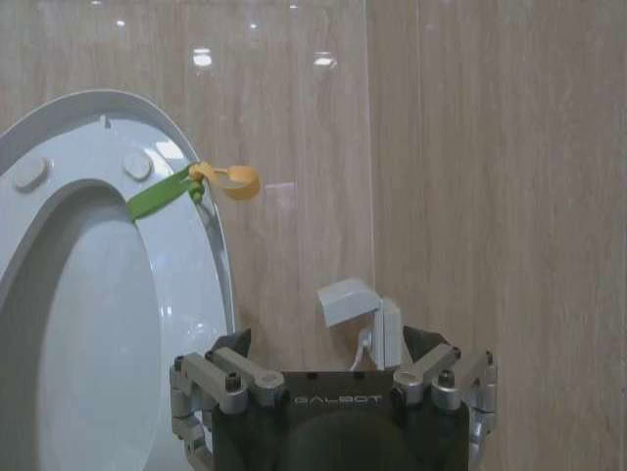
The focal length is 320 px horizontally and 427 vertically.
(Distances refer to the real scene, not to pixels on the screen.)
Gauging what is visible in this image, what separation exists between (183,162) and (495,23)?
41.7 centimetres

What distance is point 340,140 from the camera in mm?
771

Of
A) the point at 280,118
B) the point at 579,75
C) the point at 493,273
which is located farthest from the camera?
the point at 280,118

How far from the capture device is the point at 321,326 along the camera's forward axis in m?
0.780

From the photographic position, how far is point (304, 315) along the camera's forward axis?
77.2 cm

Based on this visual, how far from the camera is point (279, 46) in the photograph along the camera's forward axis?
73.7 centimetres

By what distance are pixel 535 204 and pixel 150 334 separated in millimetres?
482

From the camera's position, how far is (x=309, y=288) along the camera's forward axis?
2.534 ft

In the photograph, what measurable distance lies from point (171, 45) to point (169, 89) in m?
0.073

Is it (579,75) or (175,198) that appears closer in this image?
(579,75)

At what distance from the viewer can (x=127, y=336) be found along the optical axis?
43.9 cm

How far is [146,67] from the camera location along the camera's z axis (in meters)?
0.697

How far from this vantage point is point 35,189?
415 millimetres

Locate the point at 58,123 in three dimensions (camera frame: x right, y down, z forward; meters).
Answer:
(-0.377, -0.130, 0.459)

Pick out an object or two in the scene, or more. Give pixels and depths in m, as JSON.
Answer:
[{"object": "strap", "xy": [162, 196], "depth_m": 0.425}]

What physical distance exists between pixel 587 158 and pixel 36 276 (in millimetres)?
623

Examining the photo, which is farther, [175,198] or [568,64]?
[175,198]

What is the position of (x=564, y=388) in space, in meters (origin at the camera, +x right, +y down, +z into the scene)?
(0.230, 0.102, 0.295)
